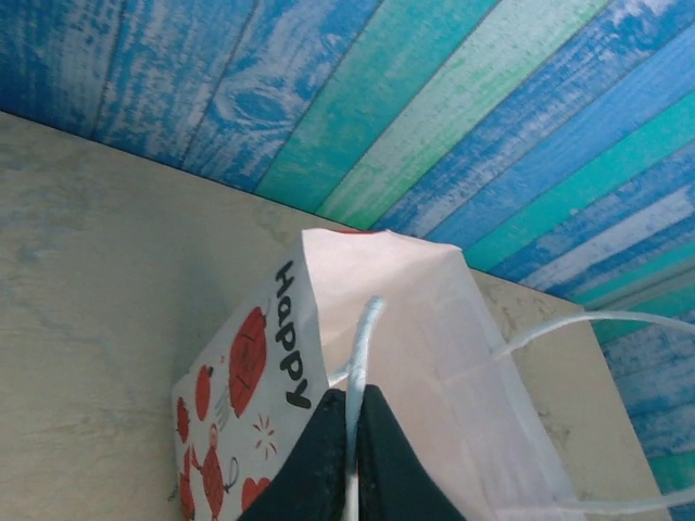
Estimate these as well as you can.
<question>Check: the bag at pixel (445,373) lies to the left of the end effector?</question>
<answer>No</answer>
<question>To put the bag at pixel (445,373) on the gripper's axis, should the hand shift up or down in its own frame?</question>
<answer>Down</answer>
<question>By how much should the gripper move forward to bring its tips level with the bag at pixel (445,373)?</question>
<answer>13.4 centimeters</answer>
